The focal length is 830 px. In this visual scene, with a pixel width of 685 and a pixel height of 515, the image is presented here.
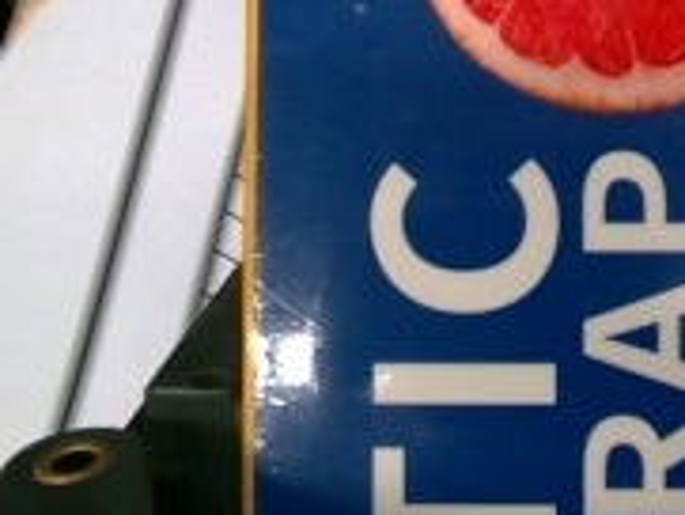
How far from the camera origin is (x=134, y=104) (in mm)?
394

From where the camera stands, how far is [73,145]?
40.1 cm

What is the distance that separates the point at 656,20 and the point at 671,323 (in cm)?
2.1

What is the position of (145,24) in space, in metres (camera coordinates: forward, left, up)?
(0.410, 0.092, 0.112)

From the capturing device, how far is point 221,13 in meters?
0.392

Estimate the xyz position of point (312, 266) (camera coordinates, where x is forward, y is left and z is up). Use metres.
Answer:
(0.059, 0.002, -0.001)

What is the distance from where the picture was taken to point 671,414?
54mm

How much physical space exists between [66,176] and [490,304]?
1.202 ft

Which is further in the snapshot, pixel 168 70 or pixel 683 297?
pixel 168 70

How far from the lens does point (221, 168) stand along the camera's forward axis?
0.358 metres

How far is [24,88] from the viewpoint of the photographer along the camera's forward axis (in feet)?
1.410

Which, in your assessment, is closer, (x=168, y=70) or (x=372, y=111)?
(x=372, y=111)

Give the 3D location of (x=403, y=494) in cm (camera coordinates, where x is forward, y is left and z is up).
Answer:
(5.8, -0.4, -1.6)

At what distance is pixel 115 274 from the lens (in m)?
0.362

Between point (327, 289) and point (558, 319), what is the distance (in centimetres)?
1.6

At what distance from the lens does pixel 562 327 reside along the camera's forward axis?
0.055 metres

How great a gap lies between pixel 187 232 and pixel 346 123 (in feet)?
0.992

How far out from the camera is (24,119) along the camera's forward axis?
42.1 cm

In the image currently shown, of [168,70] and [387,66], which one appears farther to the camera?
[168,70]

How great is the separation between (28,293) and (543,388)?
14.00 inches
